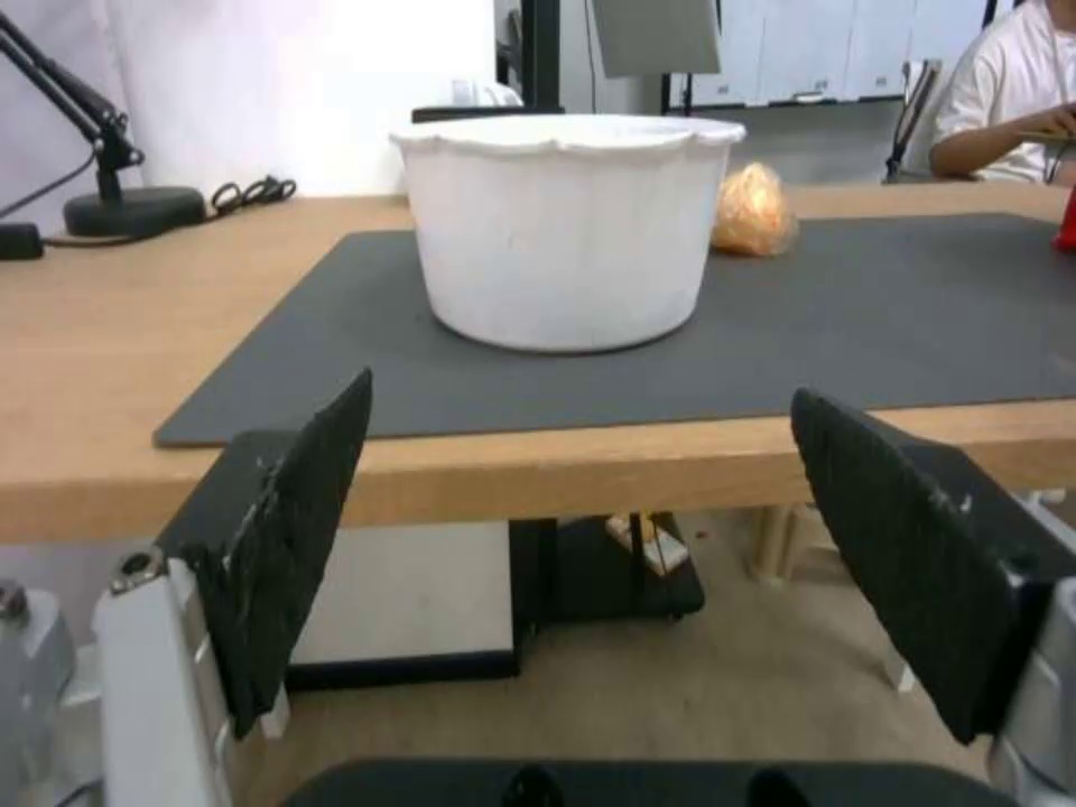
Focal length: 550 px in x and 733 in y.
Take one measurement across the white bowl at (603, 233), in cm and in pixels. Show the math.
True size ≈ 18.4 cm
Opposite edges: (417, 233), (708, 233)
Size in the image = 708 − 417 = 291 px
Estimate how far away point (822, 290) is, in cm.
44.9
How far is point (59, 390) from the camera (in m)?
0.33
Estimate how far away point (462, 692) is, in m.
1.15
